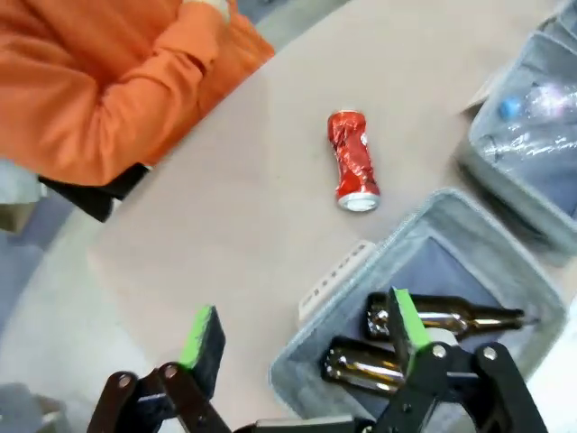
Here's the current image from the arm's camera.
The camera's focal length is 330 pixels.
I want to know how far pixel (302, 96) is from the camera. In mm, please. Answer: Somewhere near 477 mm.
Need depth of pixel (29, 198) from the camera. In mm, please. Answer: Its depth is about 546 mm.
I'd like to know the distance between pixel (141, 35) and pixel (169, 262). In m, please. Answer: It comes to 0.330 m.
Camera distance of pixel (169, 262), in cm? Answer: Roughly 44.5 cm from the viewpoint.
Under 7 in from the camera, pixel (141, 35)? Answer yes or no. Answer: no
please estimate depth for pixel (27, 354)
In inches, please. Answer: I'd say 56.8 in.
